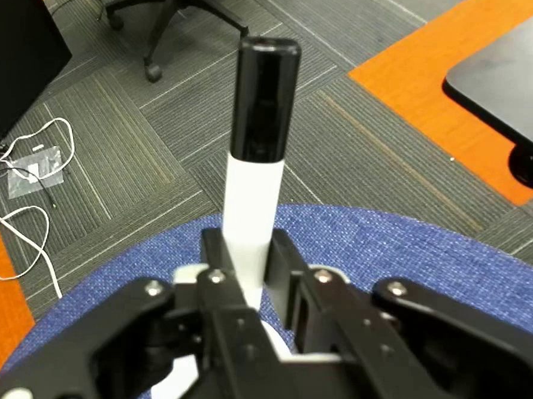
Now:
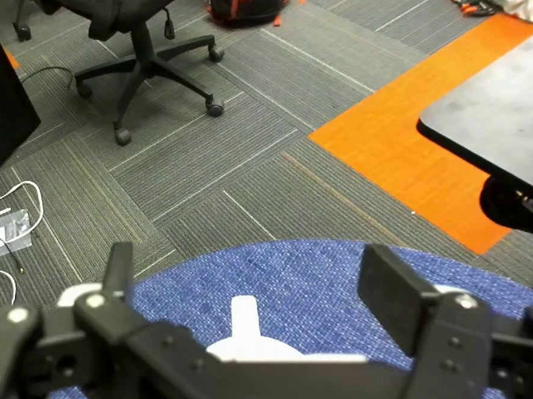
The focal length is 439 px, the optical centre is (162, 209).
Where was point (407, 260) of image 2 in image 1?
[405, 230]
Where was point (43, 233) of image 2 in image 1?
[74, 170]
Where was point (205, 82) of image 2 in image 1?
[241, 13]
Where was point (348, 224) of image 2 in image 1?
[380, 170]
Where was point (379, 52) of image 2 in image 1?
out of view
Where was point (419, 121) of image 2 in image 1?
[446, 81]
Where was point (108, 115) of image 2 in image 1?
[139, 49]
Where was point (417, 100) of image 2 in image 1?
[473, 33]
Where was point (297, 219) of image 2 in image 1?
[328, 163]
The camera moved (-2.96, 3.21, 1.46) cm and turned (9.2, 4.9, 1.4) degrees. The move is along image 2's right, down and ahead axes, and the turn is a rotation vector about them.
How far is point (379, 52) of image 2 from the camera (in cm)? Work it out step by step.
In image 1: out of view, so can't triangulate
Depth by eye ≈ 154.0 cm
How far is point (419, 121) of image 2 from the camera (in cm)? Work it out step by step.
In image 1: (446, 81)
Lens distortion: small
Corrected for the turn = (446, 81) rotated by (-9.2, -4.9, -1.4) degrees = (385, 153)
Disparity in x = 385 - 419 = -34 px
Pixels from centre = 385 - 162 = 223 px
Depth = (focal length × move right - pixels from centre × move ahead) / disparity = (439 × (-2.96) - 223 × 1.46) / (-34) = (-1299.44 - 325.58) / (-34) = -1625.02 / (-34) = 47.8 cm
